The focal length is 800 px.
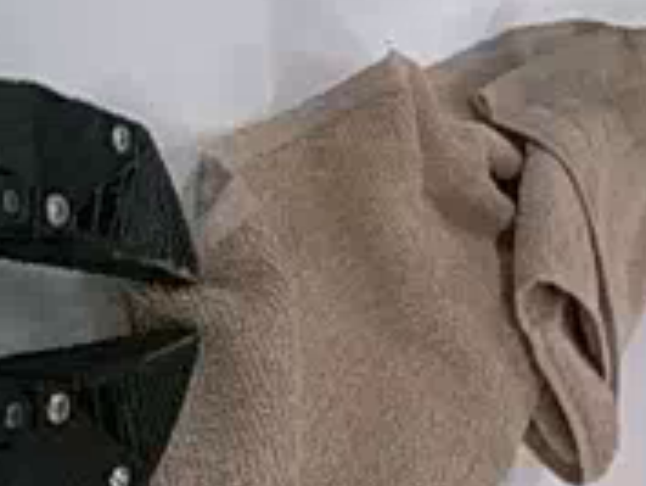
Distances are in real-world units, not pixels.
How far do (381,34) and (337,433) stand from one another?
19.7 centimetres

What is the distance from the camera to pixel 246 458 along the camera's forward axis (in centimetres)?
23.4

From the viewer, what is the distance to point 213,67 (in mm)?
297

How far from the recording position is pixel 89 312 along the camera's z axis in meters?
0.24

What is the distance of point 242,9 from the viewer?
315 mm

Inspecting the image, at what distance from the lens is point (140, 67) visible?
0.892ft

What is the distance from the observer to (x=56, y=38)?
0.25 metres

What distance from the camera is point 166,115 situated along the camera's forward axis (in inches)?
10.84

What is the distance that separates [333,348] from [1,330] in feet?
0.38

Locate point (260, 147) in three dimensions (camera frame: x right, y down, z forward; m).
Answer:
(-0.021, -0.034, 0.297)

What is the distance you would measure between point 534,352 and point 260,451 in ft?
0.49

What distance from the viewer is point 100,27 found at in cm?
26.3

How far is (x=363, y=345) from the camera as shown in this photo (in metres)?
0.30

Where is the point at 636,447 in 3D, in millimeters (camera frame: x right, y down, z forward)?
(211, 138, 500)

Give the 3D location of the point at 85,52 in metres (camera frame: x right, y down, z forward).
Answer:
(-0.069, -0.056, 0.257)
